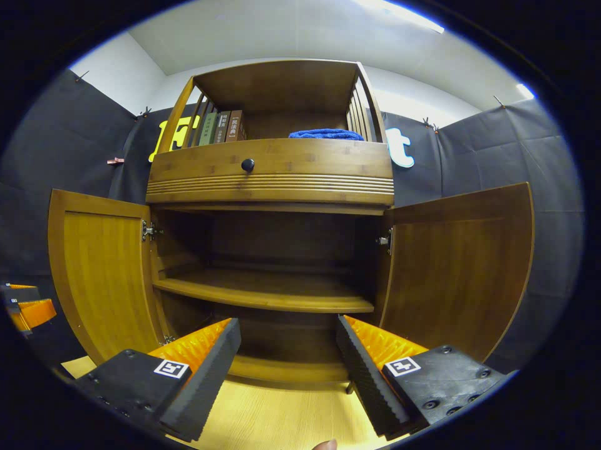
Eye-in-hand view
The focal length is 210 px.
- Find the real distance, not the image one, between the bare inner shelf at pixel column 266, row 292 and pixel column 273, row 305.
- 8 cm
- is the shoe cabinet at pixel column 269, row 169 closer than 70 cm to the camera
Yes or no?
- yes
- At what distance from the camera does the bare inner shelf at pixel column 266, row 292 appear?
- 47 cm
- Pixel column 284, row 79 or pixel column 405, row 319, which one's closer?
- pixel column 405, row 319
